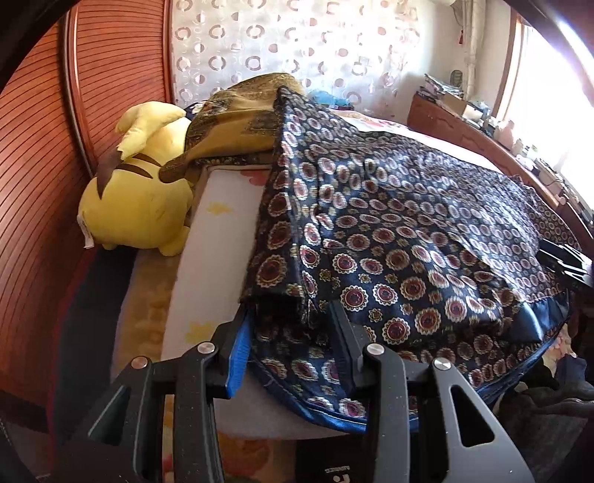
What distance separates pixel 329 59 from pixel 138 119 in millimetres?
1997

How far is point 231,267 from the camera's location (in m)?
0.15

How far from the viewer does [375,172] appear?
0.21 metres

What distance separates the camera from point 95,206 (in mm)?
296

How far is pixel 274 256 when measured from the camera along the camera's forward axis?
12.4cm

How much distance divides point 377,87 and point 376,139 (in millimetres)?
2162

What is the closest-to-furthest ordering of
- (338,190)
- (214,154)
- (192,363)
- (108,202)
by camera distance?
(192,363)
(338,190)
(214,154)
(108,202)

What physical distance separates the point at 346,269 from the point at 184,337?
0.345 ft

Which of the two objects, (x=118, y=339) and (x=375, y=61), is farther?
(x=375, y=61)

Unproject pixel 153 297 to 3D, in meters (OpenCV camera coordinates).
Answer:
(-0.271, 0.092, 0.389)

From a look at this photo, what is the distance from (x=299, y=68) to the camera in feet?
5.22

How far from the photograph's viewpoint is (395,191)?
20.7 cm

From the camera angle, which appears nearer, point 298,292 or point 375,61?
point 298,292

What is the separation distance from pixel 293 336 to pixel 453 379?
0.09 meters

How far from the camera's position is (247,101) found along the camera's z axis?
31.5cm

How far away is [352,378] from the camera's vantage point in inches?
2.56

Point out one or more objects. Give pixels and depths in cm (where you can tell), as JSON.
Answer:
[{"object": "wooden slatted wall", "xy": [37, 149]}, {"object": "olive patterned cushion", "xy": [238, 123], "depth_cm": 23.7}, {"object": "navy garment", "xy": [408, 223], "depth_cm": 17.5}, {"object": "yellow plush toy", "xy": [141, 208], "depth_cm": 35.2}]

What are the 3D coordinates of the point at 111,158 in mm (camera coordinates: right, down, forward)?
(-335, -172, 307)
